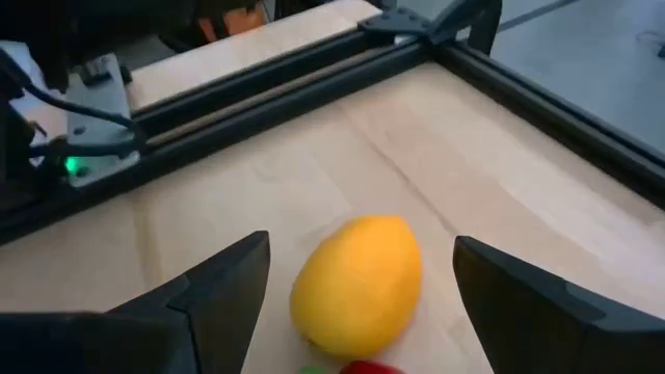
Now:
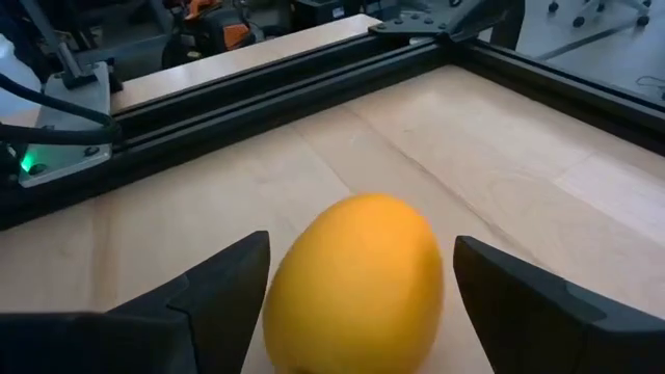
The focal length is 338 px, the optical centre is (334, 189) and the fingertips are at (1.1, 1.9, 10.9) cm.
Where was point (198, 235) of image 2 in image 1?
[220, 226]
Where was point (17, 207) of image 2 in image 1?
[69, 201]
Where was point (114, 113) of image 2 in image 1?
[134, 114]
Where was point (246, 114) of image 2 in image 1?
[250, 118]
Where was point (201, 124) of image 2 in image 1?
[212, 127]
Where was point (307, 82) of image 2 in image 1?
[302, 84]
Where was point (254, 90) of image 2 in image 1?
[255, 89]
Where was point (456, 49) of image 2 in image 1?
[435, 49]
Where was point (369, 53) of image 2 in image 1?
[358, 49]
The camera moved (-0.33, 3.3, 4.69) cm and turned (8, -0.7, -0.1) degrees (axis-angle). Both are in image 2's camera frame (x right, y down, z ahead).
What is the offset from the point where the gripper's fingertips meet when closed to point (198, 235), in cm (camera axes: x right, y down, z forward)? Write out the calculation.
Match in image 1: (220, 226)
Lens distortion: small
Without the rotation = (220, 226) rotated by (-8, 0.7, 0.1) degrees = (222, 274)
Shift in y = 274 - 235 = 39 px
Pixels from centre = 274 - 189 = 85 px
Depth = (focal length · move down - pixels from centre · move ahead) / shift = (338 · 3.3 - 85 · 4.69) / 39 = (1115.4 - 398.65) / 39 = 716.75 / 39 = 18.4 cm
Right of the camera = (x - centre x) · depth / focal length = (198 - 334) · 18.4 / 338 = -7.4 cm
Down from the camera = (y - centre y) · depth / focal length = (235 - 189) · 18.4 / 338 = 2.5 cm
Offset = (right, down, depth) - fingertips = (-7.4, 2.5, 18.4) - (1.1, 1.9, 10.9) = (-8.5, 0.6, 7.5) cm
Between the fingers? no
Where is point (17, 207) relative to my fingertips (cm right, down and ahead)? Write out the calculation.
Match in image 1: (69, 201)
Lens distortion: small
Without the rotation = (69, 201) rotated by (-8, 0.7, 0.1) degrees = (72, 248)
Shift in x = 72 - 17 = 55 px
Pixels from centre = 72 - 334 = -262 px
Depth = (focal length · move right - pixels from centre · move ahead) / shift = (338 · (-0.33) - (-262) · 4.69) / 55 = (-111.54 - (-1228.78)) / 55 = 1117.24 / 55 = 20.3 cm
Right of the camera ≈ -19.3 cm
Down from the camera ≈ 1.1 cm
Offset = (right, down, depth) - fingertips = (-19.3, 1.1, 20.3) - (1.1, 1.9, 10.9) = (-20.4, -0.8, 9.4) cm
Between the fingers? no
